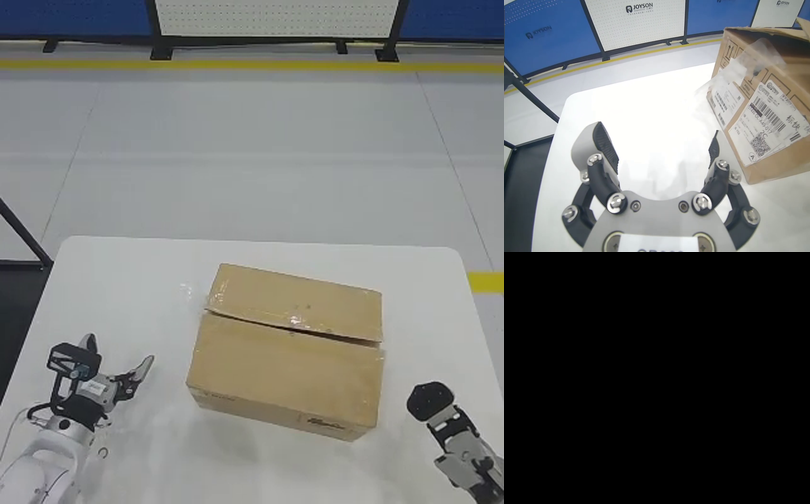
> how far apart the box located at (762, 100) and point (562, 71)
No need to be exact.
2681 millimetres
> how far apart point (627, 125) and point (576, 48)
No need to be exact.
2279 millimetres
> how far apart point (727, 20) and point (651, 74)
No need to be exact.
2010 millimetres
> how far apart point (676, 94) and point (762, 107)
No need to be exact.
228 millimetres
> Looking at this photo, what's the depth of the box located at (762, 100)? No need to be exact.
141 millimetres
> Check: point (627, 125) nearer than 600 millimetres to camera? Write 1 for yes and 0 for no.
1
